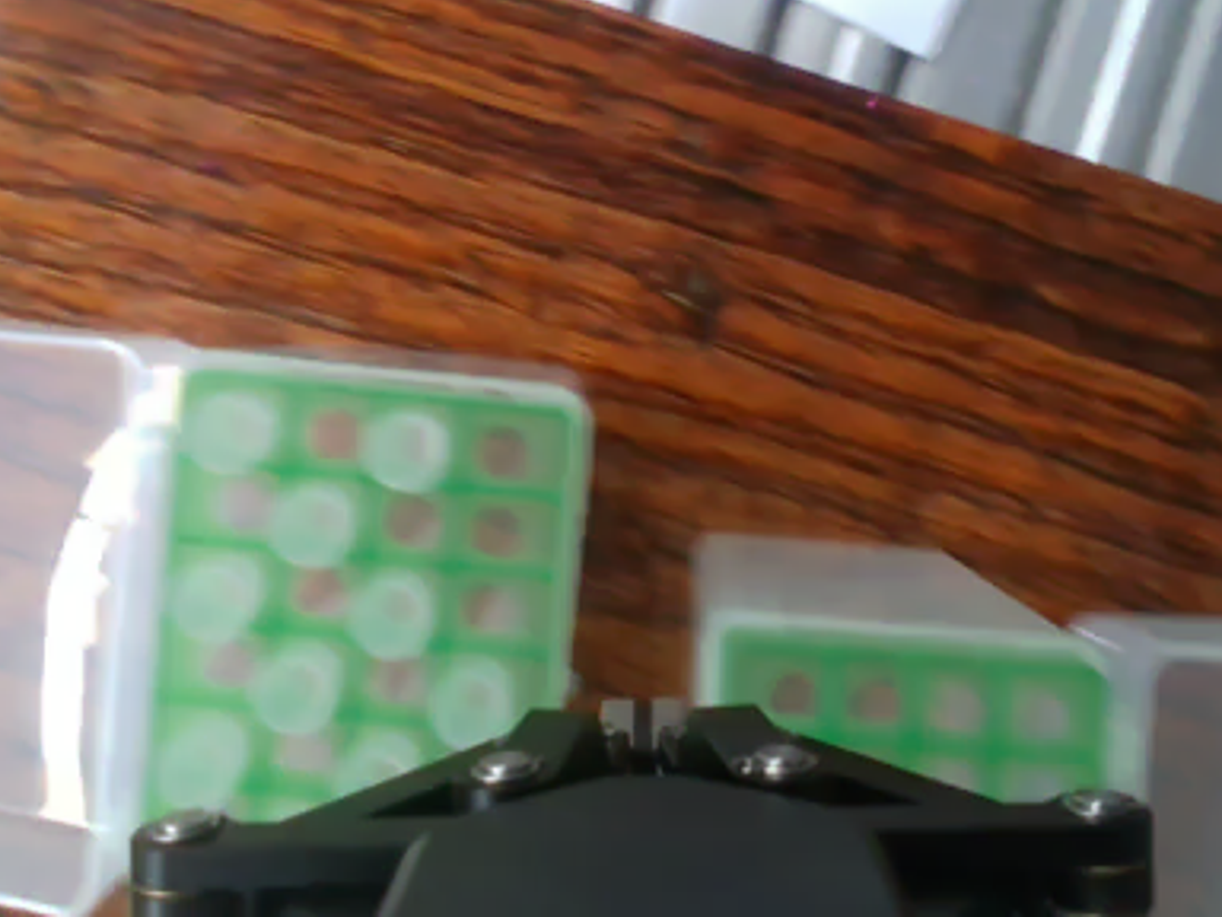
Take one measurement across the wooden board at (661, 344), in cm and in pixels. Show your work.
Actual size ≈ 17.0 cm
Opposite edges: (583, 587), (755, 57)
Size in pixels = √((755 − 583)² + (587 − 57)²) = 557 px
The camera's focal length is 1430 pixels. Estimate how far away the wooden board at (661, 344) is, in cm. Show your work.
Distance = focal length × actual size ÷ size in pixels = 1430 × 17.0 ÷ 557 = 43.6 cm
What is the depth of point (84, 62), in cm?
43.9
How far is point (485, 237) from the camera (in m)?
0.439
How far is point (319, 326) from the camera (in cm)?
44.0
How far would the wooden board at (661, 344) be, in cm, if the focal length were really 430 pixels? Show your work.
Distance = focal length × actual size ÷ size in pixels = 430 × 17.0 ÷ 557 = 13.1 cm
